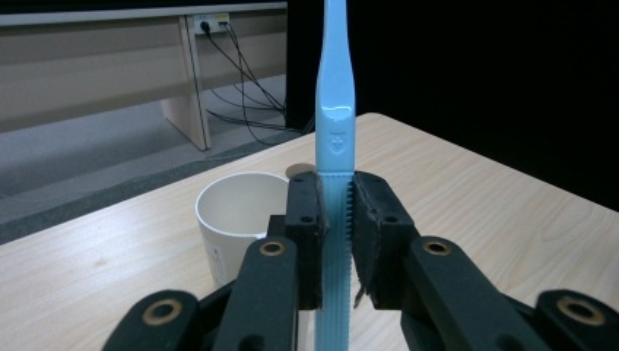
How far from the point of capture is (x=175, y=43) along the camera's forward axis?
4.575 ft

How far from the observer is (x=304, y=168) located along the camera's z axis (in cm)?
45.8

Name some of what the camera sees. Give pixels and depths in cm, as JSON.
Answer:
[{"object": "light blue toothbrush", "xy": [335, 125], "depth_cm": 9.4}]

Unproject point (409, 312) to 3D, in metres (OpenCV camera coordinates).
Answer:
(0.023, 0.032, 0.073)

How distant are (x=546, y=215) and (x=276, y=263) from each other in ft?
1.454

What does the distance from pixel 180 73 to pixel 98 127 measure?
874 mm

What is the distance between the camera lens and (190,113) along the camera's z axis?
170.5cm

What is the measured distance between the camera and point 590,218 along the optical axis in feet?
1.287

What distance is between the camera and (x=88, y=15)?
1106 millimetres

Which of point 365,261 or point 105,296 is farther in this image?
point 105,296

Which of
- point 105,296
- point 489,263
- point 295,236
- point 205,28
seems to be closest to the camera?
point 295,236

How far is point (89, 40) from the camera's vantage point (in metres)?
1.198

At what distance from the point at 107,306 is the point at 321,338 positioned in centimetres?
24.1

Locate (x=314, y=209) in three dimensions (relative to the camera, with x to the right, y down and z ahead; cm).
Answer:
(0.1, 0.9, 8.2)

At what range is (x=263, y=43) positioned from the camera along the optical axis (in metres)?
1.654

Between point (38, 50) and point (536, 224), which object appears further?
point (38, 50)

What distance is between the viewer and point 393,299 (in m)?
0.079

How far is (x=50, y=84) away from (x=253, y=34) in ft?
2.906
